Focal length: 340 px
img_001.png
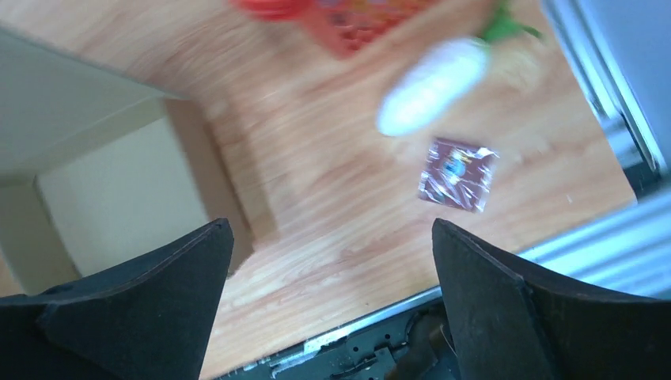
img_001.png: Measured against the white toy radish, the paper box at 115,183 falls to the left in the image.
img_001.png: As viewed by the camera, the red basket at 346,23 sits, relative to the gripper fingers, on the right.
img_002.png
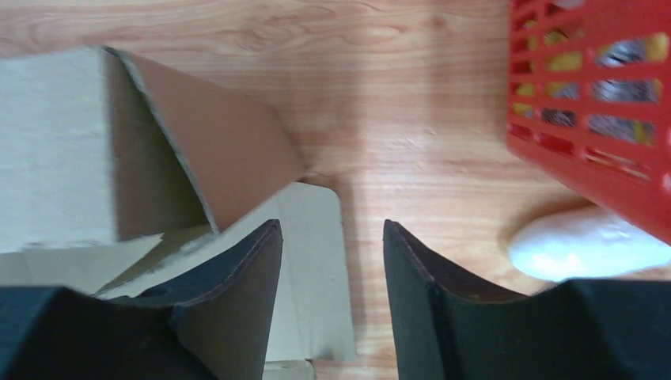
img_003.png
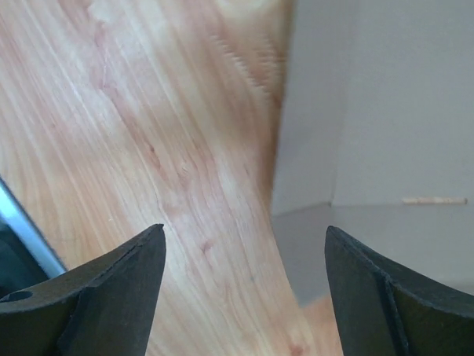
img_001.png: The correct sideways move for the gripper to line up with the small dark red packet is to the right.
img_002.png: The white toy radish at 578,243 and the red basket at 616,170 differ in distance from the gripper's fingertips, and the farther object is the white toy radish.
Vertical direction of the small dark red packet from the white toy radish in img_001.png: down
